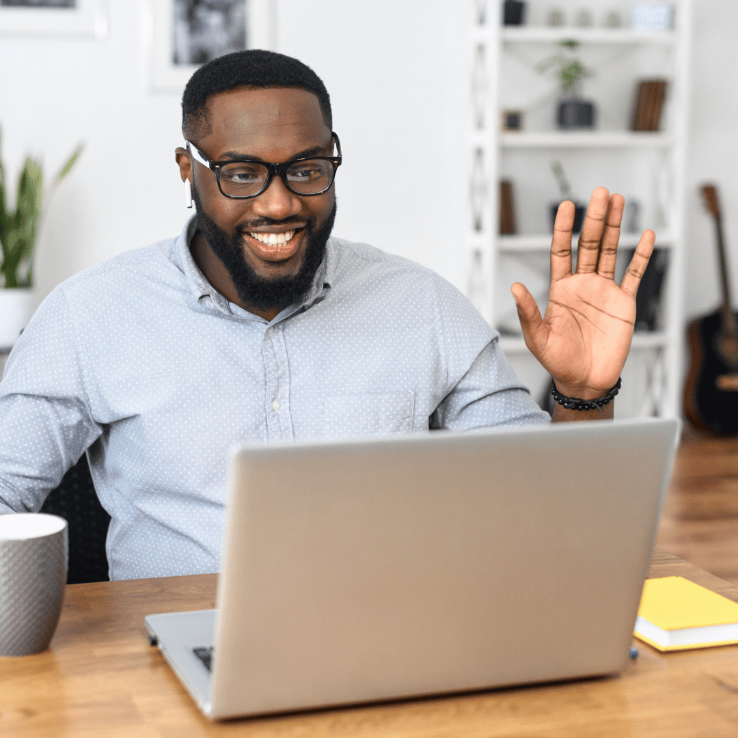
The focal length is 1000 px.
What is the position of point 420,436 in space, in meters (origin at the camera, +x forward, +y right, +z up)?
(0.71, 0.04, -0.05)

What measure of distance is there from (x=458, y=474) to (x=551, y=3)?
3945 millimetres

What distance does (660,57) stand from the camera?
173 inches

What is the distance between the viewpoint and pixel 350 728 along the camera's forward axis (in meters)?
0.75

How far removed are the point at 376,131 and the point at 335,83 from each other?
250 mm

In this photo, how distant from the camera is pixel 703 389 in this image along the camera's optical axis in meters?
4.42

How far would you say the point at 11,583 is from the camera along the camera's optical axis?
0.85 metres

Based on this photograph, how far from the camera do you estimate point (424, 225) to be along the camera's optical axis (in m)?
4.12

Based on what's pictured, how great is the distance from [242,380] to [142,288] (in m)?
0.20

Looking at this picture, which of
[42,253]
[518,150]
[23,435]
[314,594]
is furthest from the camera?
[518,150]

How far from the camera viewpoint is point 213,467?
4.39 ft

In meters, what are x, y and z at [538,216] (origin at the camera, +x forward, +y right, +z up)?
(4.37, 0.74, 0.67)

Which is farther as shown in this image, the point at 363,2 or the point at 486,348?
the point at 363,2

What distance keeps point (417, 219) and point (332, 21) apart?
2.75 ft

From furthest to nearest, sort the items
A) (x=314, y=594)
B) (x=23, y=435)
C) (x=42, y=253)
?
(x=42, y=253)
(x=23, y=435)
(x=314, y=594)

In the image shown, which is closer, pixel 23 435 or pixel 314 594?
pixel 314 594

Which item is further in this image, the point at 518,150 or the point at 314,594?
the point at 518,150

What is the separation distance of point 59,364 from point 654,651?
85 cm

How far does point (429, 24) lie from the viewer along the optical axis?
157 inches

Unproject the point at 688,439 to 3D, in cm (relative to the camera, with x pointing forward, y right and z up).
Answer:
(443, 141, -31)

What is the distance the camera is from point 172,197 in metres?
3.77

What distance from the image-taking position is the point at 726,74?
178 inches

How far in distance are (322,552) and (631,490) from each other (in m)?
0.25
